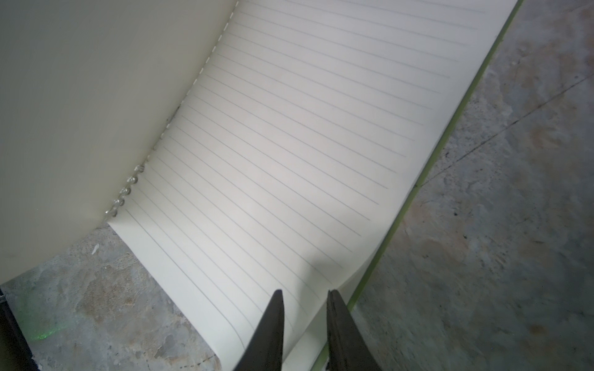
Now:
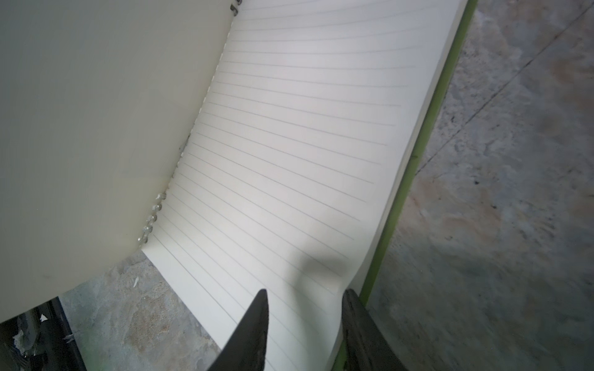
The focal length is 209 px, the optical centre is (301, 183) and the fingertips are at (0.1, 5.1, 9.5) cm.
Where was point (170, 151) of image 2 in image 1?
[157, 122]
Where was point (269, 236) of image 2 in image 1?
[264, 234]
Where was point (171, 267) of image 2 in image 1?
[143, 244]
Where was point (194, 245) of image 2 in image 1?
[175, 227]
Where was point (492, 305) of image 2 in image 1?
[448, 315]
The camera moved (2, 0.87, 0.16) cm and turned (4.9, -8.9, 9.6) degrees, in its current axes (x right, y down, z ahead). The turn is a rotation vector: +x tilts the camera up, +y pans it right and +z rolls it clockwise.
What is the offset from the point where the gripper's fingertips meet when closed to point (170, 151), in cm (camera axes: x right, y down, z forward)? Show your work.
In image 1: (157, 122)
Lens distortion: small
Without the rotation = (157, 122) rotated by (-4.9, 8.9, -9.6) degrees = (197, 165)
Disparity in x = 197 − 170 = 27 px
Pixels from centre = 197 − 301 = -104 px
Depth = (focal length × move right − pixels from centre × move ahead) ÷ disparity = (209 × 2 − (-104) × 0.16) ÷ 27 = (418 − (-16.64)) ÷ 27 = 434.64 ÷ 27 = 16.1 cm
Right of the camera ≈ -10.1 cm
Down from the camera ≈ -2.3 cm
From the fingertips = (right, down, depth) − fingertips = (-10.1, -2.3, 16.1) − (0.1, 5.1, 9.5) = (-10.2, -7.4, 6.6) cm
If I closed now, would that point be between the fingertips? no
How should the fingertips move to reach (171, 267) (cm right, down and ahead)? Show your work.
In image 1: (143, 244)
Lens distortion: small
Without the rotation = (143, 244) rotated by (-4.9, 8.9, -9.6) degrees = (197, 279)
Disparity in x = 197 − 171 = 26 px
Pixels from centre = 197 − 301 = -104 px
Depth = (focal length × move right − pixels from centre × move ahead) ÷ disparity = (209 × 2 − (-104) × 0.16) ÷ 26 = (418 − (-16.64)) ÷ 26 = 434.64 ÷ 26 = 16.7 cm
Right of the camera ≈ -10.5 cm
Down from the camera ≈ 6.3 cm
From the fingertips = (right, down, depth) − fingertips = (-10.5, 6.3, 16.7) − (0.1, 5.1, 9.5) = (-10.6, 1.2, 7.2) cm
If I closed now, would that point be between the fingertips? no
